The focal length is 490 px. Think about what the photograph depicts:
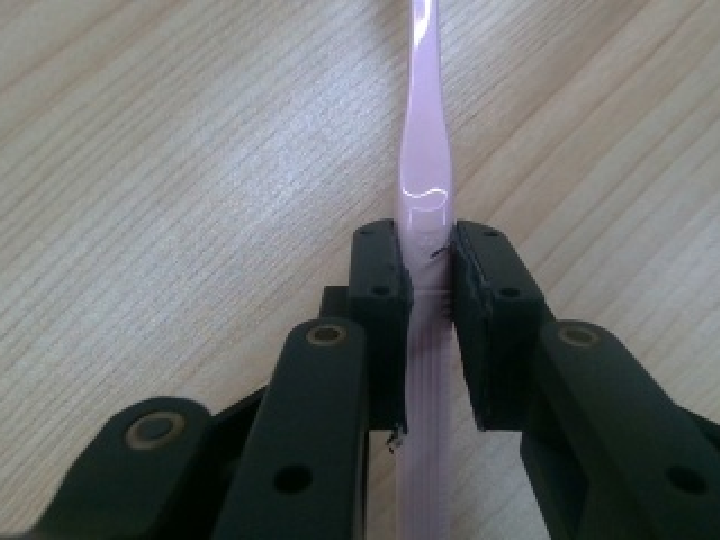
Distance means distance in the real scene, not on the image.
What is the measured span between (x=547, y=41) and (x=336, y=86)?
0.194ft

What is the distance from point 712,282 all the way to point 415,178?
0.098 meters

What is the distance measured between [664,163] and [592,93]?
2.8cm

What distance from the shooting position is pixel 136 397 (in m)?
0.133

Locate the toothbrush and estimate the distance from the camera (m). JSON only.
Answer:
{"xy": [424, 169], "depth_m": 0.100}

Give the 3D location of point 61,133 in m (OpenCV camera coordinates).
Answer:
(-0.076, -0.035, 0.129)

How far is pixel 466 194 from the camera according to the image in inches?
5.16

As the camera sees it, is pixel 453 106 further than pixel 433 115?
Yes

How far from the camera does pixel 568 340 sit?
0.244ft

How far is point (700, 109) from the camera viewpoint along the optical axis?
13.0cm

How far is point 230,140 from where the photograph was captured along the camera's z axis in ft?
0.426

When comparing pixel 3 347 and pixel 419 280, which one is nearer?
pixel 419 280

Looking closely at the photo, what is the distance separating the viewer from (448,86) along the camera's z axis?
13.0cm

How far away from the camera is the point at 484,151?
13.1 cm

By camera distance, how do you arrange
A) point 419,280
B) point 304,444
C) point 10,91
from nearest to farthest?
point 304,444 < point 419,280 < point 10,91

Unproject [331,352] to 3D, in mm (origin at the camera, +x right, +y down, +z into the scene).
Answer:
(-4, 12, 73)

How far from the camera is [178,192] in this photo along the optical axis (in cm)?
13.0

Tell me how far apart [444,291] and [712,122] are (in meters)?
0.098
